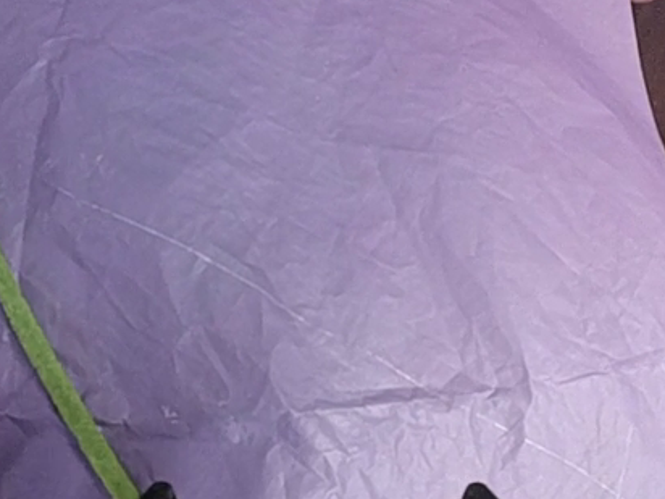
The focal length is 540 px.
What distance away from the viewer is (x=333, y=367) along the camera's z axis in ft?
0.52

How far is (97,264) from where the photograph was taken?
0.490ft

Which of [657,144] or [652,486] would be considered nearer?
[652,486]

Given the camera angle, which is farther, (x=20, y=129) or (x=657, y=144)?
(x=657, y=144)

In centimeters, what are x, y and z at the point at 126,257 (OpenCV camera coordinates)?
(-6.1, 0.3, 15.2)

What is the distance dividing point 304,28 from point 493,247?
10.8cm

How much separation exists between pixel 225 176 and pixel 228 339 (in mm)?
52

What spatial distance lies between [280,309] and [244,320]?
0.01 meters

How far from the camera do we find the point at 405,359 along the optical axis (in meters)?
0.17

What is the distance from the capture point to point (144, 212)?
0.517 feet

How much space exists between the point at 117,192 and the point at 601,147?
7.50 inches

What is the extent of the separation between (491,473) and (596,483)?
46 millimetres

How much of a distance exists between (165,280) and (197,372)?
2.8cm

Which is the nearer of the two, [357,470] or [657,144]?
[357,470]

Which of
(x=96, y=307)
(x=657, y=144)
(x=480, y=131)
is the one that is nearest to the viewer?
(x=96, y=307)

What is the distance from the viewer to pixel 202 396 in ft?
0.48

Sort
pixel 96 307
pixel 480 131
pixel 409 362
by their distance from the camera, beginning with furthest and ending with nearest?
pixel 480 131 > pixel 409 362 > pixel 96 307

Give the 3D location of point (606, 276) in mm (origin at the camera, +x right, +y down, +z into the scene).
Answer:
(105, 11, 190)

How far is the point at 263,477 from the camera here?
14.4cm

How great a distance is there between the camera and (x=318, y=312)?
0.535 feet

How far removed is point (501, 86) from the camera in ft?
0.69

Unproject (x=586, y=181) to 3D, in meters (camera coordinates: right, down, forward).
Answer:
(0.103, -0.027, 0.202)

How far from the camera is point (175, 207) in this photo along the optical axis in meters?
0.16
